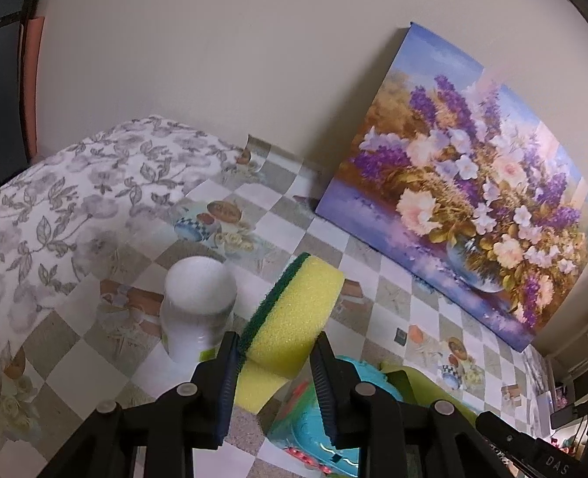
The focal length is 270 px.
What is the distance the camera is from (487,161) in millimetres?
351

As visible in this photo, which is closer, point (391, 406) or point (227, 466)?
point (391, 406)

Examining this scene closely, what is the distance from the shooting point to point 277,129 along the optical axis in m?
0.52

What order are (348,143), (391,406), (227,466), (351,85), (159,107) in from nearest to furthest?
(391,406)
(227,466)
(351,85)
(348,143)
(159,107)

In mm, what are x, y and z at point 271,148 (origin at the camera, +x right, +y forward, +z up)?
(-39, 483, 169)

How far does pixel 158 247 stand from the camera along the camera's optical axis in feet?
0.97

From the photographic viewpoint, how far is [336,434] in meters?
0.06

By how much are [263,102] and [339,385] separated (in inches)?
21.13

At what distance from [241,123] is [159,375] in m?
0.50

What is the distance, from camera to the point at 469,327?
1.335 feet

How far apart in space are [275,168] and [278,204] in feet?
0.31

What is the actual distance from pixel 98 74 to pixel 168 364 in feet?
2.85

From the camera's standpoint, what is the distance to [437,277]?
43.4 centimetres

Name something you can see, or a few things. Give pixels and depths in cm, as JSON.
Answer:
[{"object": "thick yellow sponge", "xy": [295, 307], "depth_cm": 11.8}, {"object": "white bottle", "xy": [197, 307], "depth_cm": 15.5}]

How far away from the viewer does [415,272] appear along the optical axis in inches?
17.43

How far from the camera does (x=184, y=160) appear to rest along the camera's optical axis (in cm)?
44.6

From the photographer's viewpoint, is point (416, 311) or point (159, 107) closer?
point (416, 311)

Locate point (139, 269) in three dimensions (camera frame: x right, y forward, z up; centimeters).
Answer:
(-17.4, 26.5, -3.1)
